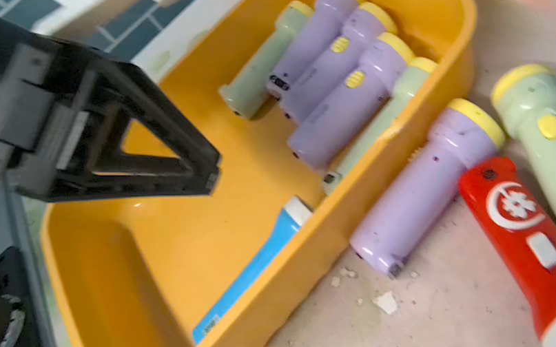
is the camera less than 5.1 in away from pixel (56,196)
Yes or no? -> no
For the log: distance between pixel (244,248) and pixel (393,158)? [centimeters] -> approx. 15.1 cm
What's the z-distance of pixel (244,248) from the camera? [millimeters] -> approx. 396 mm
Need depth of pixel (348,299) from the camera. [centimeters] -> approx. 33.2 cm
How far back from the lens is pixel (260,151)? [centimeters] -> approx. 44.3 cm
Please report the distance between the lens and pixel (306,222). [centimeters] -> approx. 28.6 cm
